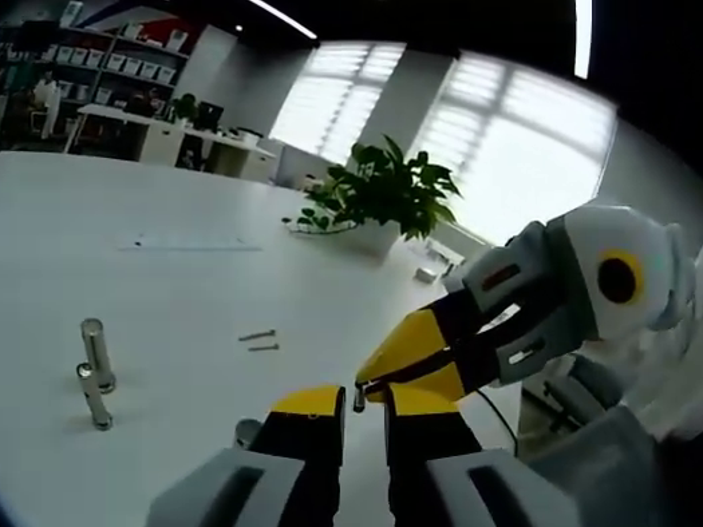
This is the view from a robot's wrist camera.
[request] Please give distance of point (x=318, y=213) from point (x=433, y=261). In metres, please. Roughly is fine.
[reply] Approx. 0.65 metres
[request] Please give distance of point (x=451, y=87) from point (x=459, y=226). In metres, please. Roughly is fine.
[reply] Approx. 1.45 metres
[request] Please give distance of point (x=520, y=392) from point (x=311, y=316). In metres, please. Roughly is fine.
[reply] Approx. 0.43 metres
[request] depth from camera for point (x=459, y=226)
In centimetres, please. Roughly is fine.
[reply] Approx. 234 centimetres
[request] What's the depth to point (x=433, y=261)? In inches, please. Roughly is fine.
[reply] Approx. 48 inches
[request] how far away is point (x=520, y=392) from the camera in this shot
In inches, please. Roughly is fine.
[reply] Approx. 17 inches
